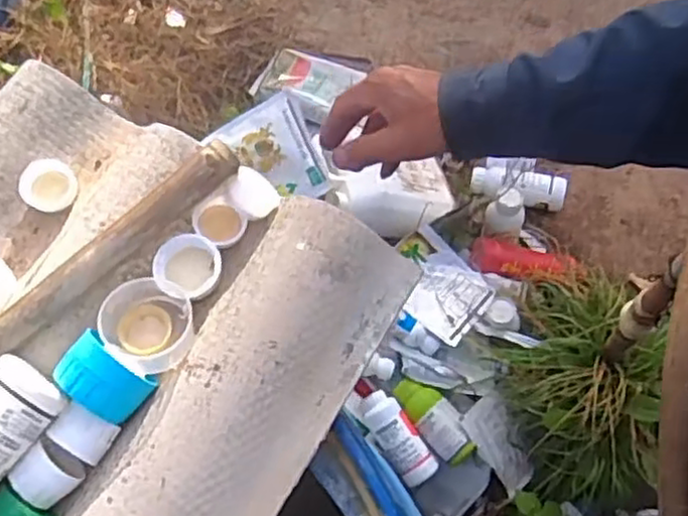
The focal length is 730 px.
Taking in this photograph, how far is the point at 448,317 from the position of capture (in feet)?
3.888

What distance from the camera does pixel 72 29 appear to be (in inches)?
61.87

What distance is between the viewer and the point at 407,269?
485 millimetres

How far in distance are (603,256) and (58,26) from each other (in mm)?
1230

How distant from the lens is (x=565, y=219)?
4.554ft

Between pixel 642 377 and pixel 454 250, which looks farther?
pixel 454 250

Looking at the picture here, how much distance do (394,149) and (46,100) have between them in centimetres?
26.2

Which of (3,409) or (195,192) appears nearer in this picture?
(3,409)

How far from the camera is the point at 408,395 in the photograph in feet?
3.791

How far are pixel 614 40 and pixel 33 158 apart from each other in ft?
1.368

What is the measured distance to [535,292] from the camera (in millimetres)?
1263

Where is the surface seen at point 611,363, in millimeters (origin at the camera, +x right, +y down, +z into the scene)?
(421, 165, 1126)

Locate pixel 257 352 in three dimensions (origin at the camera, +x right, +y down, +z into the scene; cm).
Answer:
(-5.3, 5.8, 44.7)

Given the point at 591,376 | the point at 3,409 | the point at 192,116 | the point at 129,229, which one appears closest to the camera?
the point at 3,409

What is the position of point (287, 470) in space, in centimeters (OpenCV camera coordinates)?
(-3.4, 13.0, 44.6)

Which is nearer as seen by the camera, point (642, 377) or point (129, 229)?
point (129, 229)

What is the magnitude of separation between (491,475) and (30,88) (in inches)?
35.34

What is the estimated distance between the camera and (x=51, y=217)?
541 mm

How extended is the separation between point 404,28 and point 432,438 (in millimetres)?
944

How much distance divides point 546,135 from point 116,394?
12.45 inches

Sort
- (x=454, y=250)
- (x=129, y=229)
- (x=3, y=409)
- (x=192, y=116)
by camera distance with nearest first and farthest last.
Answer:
(x=3, y=409) < (x=129, y=229) < (x=454, y=250) < (x=192, y=116)

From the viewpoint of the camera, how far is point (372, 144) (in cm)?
52.9

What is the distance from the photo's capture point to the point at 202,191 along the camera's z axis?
0.486 metres
